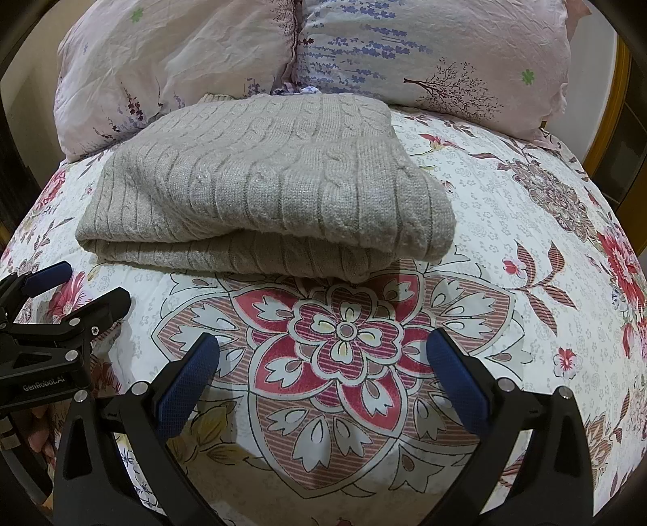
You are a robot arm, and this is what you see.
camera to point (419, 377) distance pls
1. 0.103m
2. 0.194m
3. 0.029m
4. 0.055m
1
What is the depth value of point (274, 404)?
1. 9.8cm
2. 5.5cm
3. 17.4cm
1
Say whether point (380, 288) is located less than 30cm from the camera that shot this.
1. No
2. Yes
2
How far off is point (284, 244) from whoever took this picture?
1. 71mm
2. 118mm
2
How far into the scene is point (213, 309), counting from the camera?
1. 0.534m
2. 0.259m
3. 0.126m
3
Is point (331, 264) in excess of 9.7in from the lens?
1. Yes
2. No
2
